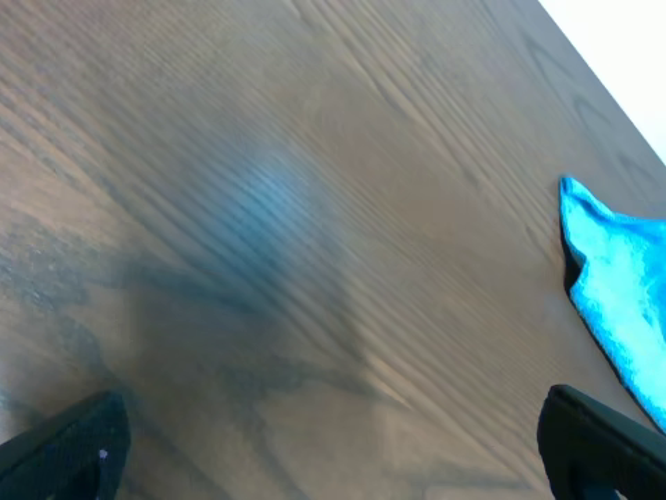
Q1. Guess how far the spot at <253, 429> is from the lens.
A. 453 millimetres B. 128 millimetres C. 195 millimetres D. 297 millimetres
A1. C

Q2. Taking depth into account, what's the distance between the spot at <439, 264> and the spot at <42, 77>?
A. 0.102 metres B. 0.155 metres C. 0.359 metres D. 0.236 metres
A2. D

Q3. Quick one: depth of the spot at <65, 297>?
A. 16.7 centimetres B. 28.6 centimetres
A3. A

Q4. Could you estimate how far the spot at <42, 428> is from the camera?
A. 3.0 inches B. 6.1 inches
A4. A

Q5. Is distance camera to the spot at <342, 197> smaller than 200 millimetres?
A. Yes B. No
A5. B

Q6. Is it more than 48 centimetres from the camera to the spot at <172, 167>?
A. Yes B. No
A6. B

